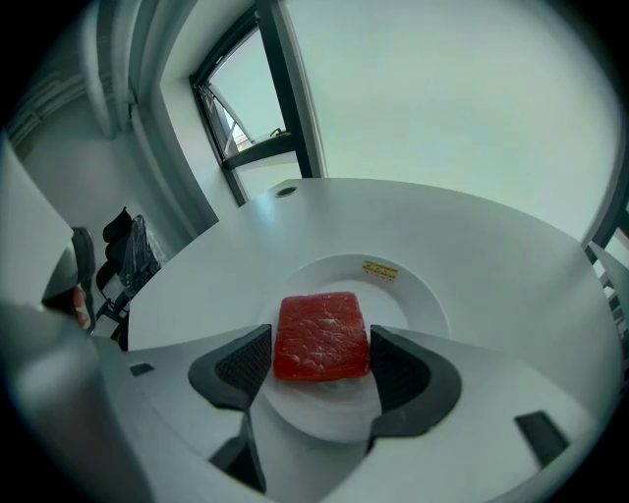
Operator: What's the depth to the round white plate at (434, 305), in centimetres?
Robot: The round white plate at (434, 305) lies at roughly 10.3 centimetres from the camera.
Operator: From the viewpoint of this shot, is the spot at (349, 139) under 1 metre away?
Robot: Yes.
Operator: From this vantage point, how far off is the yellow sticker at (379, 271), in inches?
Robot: Along the camera's viewing axis, the yellow sticker at (379, 271) is 5.5 inches out.
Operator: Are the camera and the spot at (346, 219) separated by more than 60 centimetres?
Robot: No.
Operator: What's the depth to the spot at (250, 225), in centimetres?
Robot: From the lens, the spot at (250, 225) is about 29.9 centimetres away.
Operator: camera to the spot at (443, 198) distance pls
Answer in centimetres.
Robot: Measured from the camera, the spot at (443, 198) is 23.4 centimetres away.
